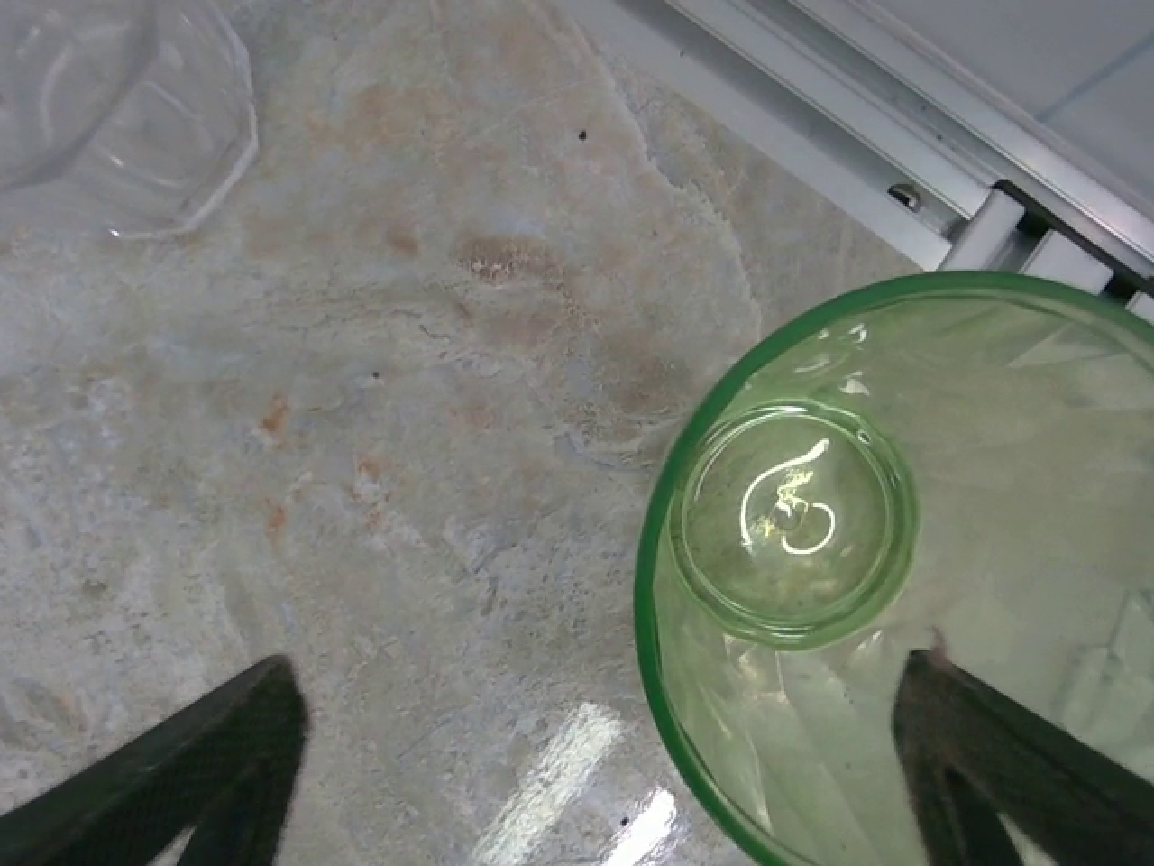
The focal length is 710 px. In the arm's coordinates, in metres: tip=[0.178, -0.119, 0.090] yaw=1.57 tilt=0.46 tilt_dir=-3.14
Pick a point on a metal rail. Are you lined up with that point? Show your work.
Metal rail: pixel (812, 127)
Going straight down, the gripper lands at: (599, 574)
Error right in the image ~ 0.058 m
Error up in the image ~ 0.117 m
Image right, in the arm's axes = (cos(yaw), sin(yaw)) = (cos(1.57), sin(1.57)) = (0.001, 1.000)
Image up, in the arm's axes = (-sin(yaw), cos(yaw)) = (-1.000, 0.001)
Move = error right * image right + error up * image up = 0.058 * (0.001, 1.000) + 0.117 * (-1.000, 0.001) = (-0.117, 0.058) m
Target = tip + move = (0.178, -0.119) + (-0.117, 0.058) = (0.061, -0.061) m
Length of the move = sqrt((-0.117)**2 + 0.058**2) = 0.131 m
Lined up (within 0.02 m)? 0.131 >= 0.02, so no
